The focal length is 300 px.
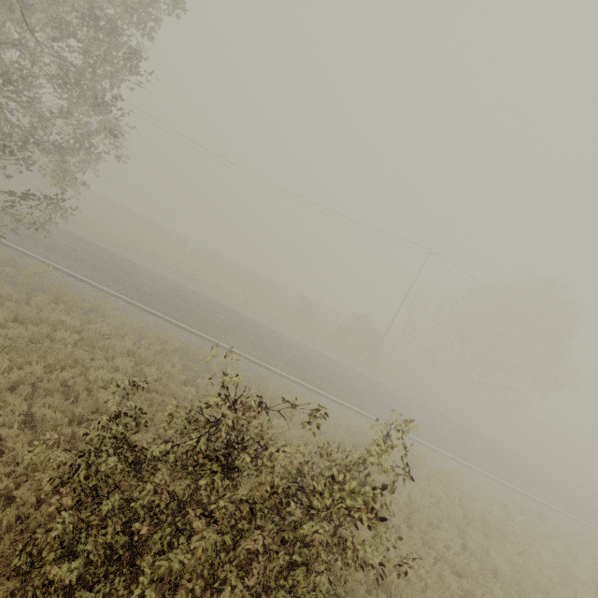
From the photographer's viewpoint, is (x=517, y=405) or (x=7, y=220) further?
(x=517, y=405)

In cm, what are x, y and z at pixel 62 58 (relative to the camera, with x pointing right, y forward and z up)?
(-712, 898, 723)

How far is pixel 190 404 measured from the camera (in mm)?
10836

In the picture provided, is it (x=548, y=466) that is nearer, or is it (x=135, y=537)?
(x=135, y=537)

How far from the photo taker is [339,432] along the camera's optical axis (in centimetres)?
1387

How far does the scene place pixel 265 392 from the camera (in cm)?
1316

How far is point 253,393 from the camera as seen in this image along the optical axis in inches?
510

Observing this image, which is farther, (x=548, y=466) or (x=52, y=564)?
(x=548, y=466)

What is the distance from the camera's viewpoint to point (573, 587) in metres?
11.0

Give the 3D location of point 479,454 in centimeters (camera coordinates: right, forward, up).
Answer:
(1154, 1908, -993)

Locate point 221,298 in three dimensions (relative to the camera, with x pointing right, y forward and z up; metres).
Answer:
(-6.45, 25.00, 0.04)

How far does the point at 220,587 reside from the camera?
4273mm

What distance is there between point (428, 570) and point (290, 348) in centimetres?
1345

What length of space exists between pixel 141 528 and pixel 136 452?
1.16 meters

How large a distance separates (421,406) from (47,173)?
25.7 metres

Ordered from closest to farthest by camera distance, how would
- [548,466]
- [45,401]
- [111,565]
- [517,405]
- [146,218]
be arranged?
[111,565], [45,401], [548,466], [517,405], [146,218]

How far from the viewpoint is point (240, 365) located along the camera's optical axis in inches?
600

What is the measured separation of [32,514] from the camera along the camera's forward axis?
5699 millimetres

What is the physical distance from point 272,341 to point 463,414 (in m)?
18.9

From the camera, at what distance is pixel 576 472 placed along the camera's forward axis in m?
27.9

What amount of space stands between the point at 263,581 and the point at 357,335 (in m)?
25.3

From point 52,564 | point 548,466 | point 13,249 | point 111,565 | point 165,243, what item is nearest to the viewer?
point 52,564
